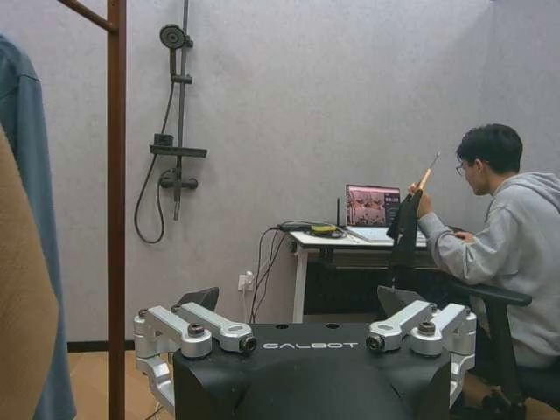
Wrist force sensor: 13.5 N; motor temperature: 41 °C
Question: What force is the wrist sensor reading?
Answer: The wrist force sensor reads 13.5 N.

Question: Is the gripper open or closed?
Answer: The gripper is open, with its two fingers spread wide apart.

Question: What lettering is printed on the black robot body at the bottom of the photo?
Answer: GALBOT

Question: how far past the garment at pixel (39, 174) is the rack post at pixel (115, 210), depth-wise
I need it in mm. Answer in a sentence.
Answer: The rack post at pixel (115, 210) is farther from the camera than the garment at pixel (39, 174) by 507mm.

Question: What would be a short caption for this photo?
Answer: Person sitting at a desk with a laptop, seen from a robot

